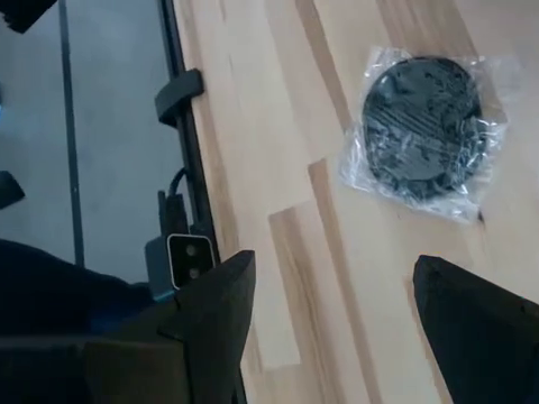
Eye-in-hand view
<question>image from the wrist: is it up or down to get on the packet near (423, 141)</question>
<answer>up</answer>
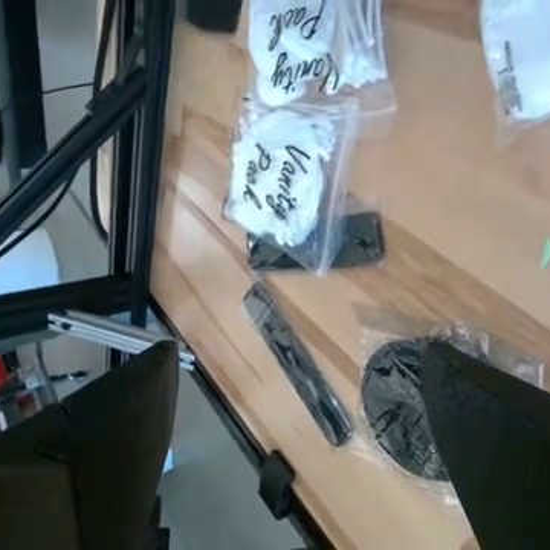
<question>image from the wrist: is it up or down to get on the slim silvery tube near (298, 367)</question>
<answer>down</answer>
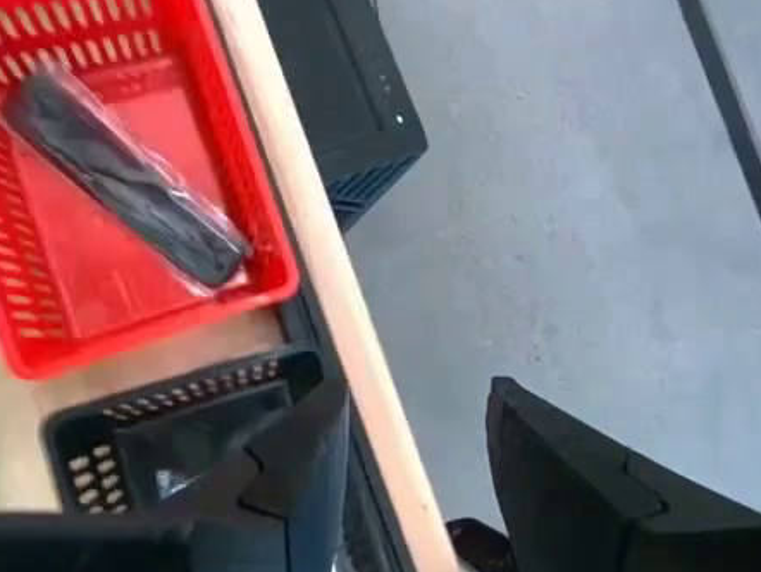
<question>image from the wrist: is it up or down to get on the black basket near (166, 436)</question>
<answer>down</answer>
